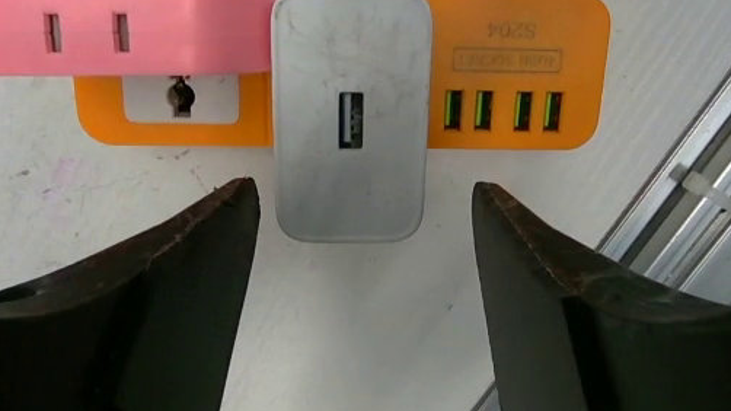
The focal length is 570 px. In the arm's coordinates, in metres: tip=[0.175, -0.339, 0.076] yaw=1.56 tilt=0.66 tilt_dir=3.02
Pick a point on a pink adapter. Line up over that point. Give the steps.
Pink adapter: at (5, 31)
Going straight down, the gripper lands at: (363, 195)
Offset right in the picture ≈ -0.068 m
Offset up in the picture ≈ 0.044 m
Picture right, in the arm's axes = (cos(yaw), sin(yaw)) = (cos(1.56), sin(1.56)) = (0.011, 1.000)
Picture up, in the arm's axes = (-sin(yaw), cos(yaw)) = (-1.000, 0.011)
Move = offset right × picture right + offset up × picture up = -0.068 × (0.011, 1.000) + 0.044 × (-1.000, 0.011) = (-0.045, -0.068) m
Goal = tip + move = (0.175, -0.339) + (-0.045, -0.068) = (0.130, -0.407) m
Distance to move = √((-0.045)² + (-0.068)²) = 0.082 m
Lined up before the move (within 0.02 m)? 0.082 ≥ 0.02, so no
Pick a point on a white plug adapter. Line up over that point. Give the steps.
White plug adapter: at (351, 38)
Going straight down, the gripper lands at: (363, 195)
Offset right in the picture ≈ -0.003 m
Offset up in the picture ≈ 0.042 m
Picture right, in the arm's axes = (cos(yaw), sin(yaw)) = (cos(1.56), sin(1.56)) = (0.011, 1.000)
Picture up, in the arm's axes = (-sin(yaw), cos(yaw)) = (-1.000, 0.011)
Move = offset right × picture right + offset up × picture up = -0.003 × (0.011, 1.000) + 0.042 × (-1.000, 0.011) = (-0.042, -0.003) m
Goal = tip + move = (0.175, -0.339) + (-0.042, -0.003) = (0.133, -0.342) m
Distance to move = √((-0.042)² + (-0.003)²) = 0.042 m
Lined up before the move (within 0.02 m)? 0.042 ≥ 0.02, so no
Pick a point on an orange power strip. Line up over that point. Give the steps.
Orange power strip: at (519, 53)
Going straight down, the gripper lands at: (363, 195)
Offset right in the picture ≈ 0.049 m
Offset up in the picture ≈ 0.034 m
Picture right, in the arm's axes = (cos(yaw), sin(yaw)) = (cos(1.56), sin(1.56)) = (0.011, 1.000)
Picture up, in the arm's axes = (-sin(yaw), cos(yaw)) = (-1.000, 0.011)
Move = offset right × picture right + offset up × picture up = 0.049 × (0.011, 1.000) + 0.034 × (-1.000, 0.011) = (-0.033, 0.049) m
Goal = tip + move = (0.175, -0.339) + (-0.033, 0.049) = (0.142, -0.290) m
Distance to move = √((-0.033)² + 0.049²) = 0.059 m
Lined up before the move (within 0.02 m)? 0.059 ≥ 0.02, so no
